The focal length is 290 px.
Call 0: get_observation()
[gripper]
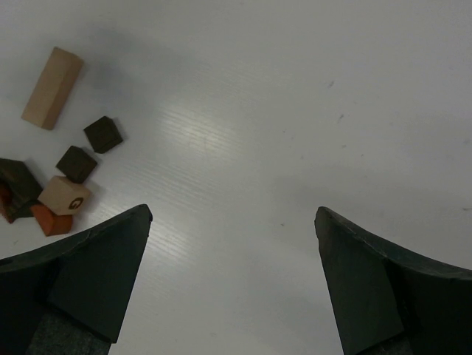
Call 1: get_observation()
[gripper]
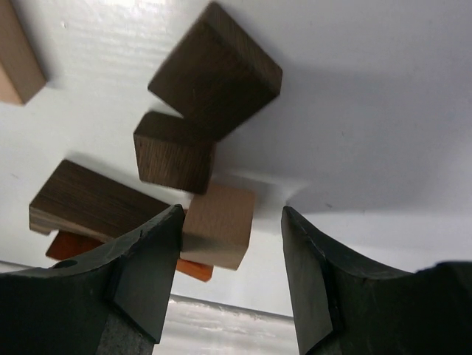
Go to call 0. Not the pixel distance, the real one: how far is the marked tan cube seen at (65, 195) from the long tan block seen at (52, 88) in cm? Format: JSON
{"result_cm": 12.2}

